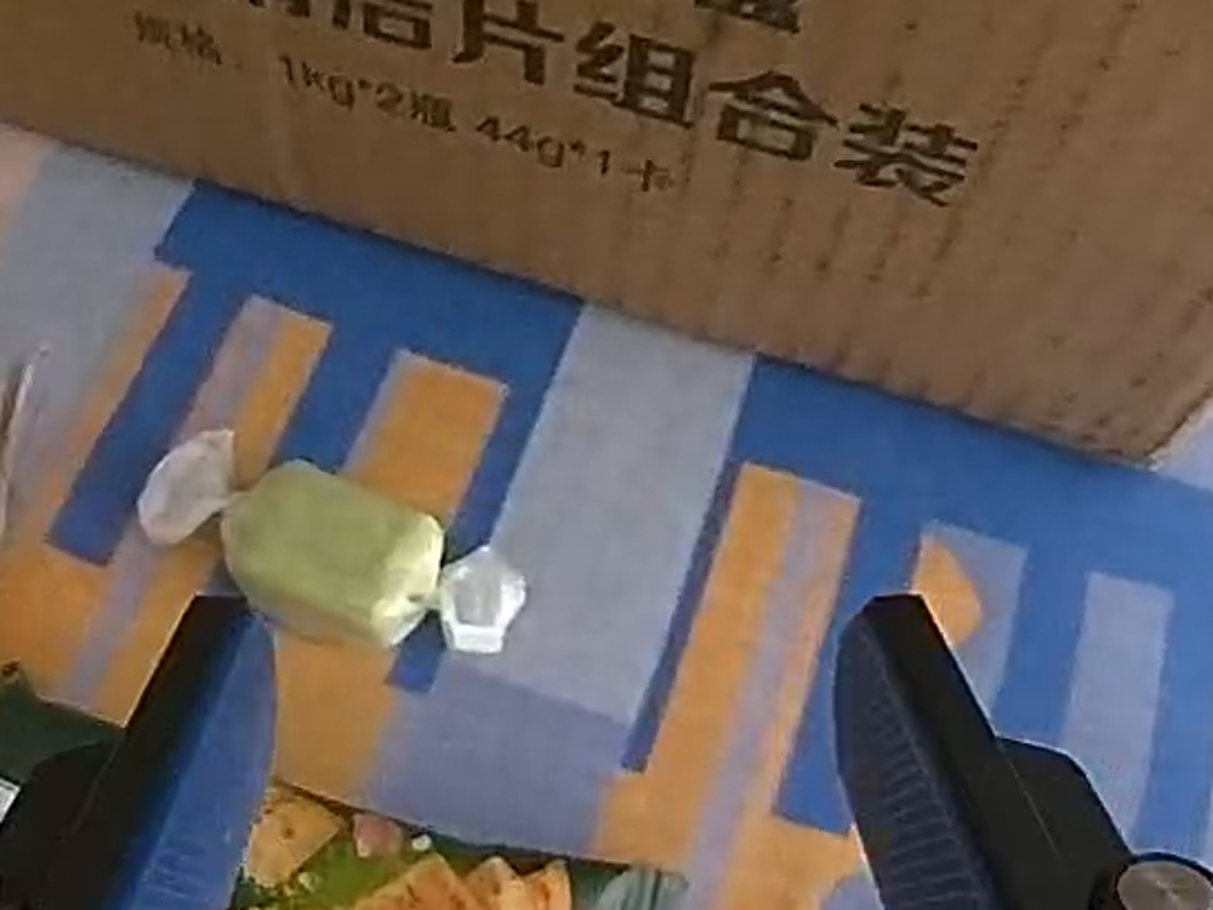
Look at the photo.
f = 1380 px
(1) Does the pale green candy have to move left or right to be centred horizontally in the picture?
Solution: right
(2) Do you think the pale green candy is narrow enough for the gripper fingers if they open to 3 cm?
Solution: yes
